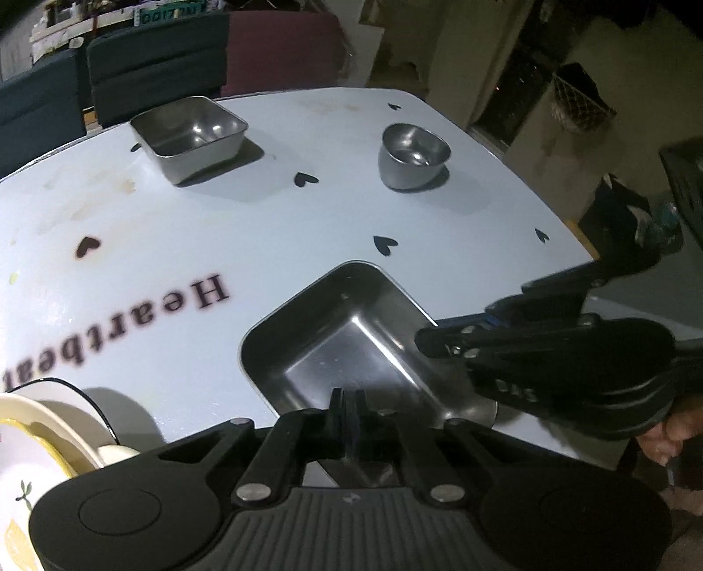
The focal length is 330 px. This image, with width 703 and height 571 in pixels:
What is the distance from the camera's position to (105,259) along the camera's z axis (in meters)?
0.22

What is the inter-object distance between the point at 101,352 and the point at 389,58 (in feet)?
9.60

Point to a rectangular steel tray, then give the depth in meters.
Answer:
(346, 346), 0.230 meters

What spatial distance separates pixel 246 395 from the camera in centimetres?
20.1

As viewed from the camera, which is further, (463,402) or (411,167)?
(411,167)

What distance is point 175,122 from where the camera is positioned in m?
0.31

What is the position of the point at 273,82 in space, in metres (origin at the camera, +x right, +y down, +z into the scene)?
(-0.423, -1.300, 1.401)

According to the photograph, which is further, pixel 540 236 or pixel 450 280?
pixel 540 236

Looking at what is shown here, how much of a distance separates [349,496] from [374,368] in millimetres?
168

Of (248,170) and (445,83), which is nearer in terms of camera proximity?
(248,170)

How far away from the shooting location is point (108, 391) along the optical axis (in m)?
0.17

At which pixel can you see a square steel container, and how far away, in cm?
[193,131], 32.8 cm

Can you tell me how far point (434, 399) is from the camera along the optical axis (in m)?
0.22

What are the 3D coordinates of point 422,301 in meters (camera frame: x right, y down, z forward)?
(0.060, -0.018, 0.275)

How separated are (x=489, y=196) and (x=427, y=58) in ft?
8.47

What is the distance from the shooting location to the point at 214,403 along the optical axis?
19.2cm

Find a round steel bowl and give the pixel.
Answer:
(413,153)

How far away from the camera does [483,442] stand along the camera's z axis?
8.2 centimetres

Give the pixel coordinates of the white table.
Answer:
(263,229)

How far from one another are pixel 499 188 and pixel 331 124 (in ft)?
0.85

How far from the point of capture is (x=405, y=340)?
0.23 metres
